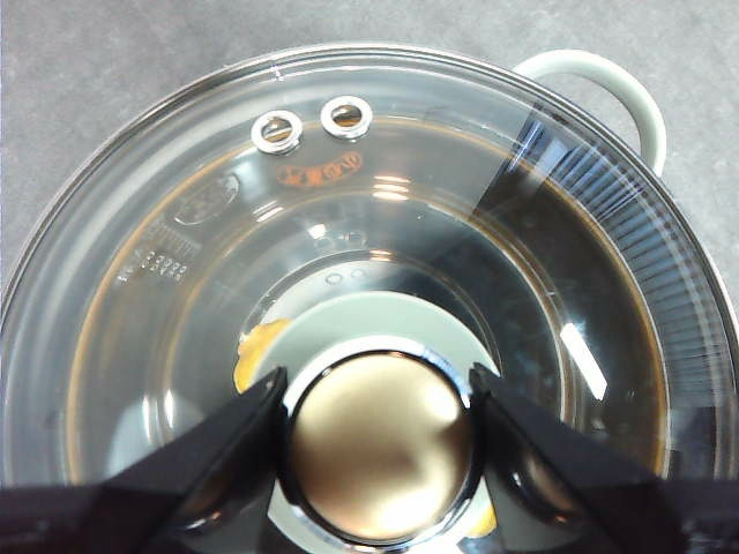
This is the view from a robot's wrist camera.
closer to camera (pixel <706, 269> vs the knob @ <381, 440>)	The knob @ <381, 440>
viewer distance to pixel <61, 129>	32.2 cm
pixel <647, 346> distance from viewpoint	19.3 cm
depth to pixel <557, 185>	19.9 cm
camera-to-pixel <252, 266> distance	23.2 cm
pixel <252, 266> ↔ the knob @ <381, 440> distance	14.3 cm
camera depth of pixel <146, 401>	21.1 cm
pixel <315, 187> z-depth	21.2 cm
